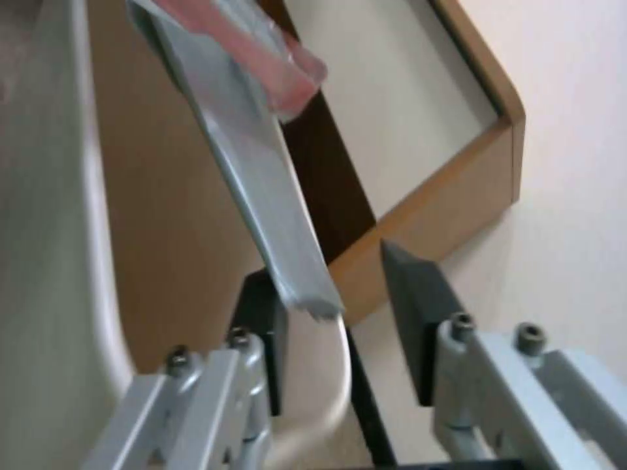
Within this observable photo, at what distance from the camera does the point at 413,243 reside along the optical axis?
0.456 m

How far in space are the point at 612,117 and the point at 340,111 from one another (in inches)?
18.50

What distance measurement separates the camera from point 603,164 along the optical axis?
52.2 cm

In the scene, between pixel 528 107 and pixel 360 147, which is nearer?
pixel 360 147

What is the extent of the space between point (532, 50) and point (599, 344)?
1.317 ft

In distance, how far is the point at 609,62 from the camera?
53.0cm

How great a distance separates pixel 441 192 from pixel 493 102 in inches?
3.34

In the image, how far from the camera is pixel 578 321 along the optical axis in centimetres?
52.2

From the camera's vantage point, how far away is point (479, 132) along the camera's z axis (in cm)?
32.1

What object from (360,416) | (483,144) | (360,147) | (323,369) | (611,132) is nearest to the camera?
(323,369)

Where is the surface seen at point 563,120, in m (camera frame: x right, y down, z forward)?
(0.439, -0.153, 0.555)

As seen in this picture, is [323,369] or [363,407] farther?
[363,407]

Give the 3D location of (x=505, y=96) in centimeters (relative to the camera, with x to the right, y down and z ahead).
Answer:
(18.1, -9.9, 29.9)

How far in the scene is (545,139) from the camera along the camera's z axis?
1.859 ft

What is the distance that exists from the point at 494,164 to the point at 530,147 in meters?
0.284

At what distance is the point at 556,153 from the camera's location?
557mm

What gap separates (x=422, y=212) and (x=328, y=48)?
0.682 feet

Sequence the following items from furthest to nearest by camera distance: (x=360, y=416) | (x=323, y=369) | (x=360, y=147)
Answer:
(x=360, y=416) → (x=360, y=147) → (x=323, y=369)

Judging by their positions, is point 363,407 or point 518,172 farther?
point 363,407

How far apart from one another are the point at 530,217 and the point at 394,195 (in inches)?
14.17

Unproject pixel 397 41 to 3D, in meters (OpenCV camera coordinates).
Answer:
(0.099, -0.174, 0.378)

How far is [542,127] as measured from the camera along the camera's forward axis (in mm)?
571

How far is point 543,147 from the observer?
56.7 cm
